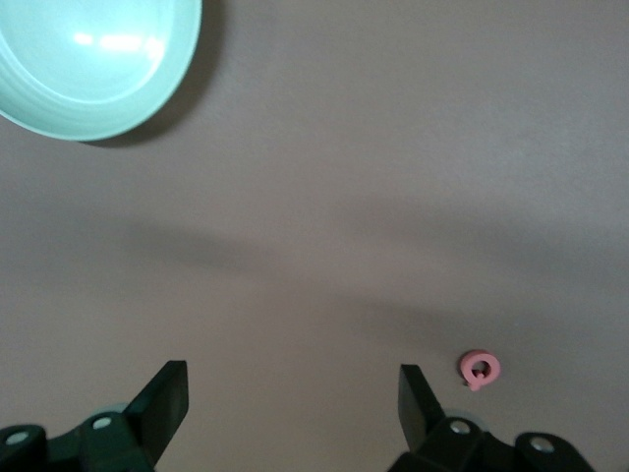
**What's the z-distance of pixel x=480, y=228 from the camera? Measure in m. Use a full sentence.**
The estimated depth of pixel x=480, y=228 from the camera is 0.32 m.

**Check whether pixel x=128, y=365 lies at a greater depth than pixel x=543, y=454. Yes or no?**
Yes

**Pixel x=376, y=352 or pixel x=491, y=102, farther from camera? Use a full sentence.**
In this photo, of pixel x=376, y=352 and pixel x=491, y=102, the more distant one is pixel x=376, y=352.

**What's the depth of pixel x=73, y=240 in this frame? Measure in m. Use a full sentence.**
The range from the camera to pixel x=73, y=240 is 0.33 m.

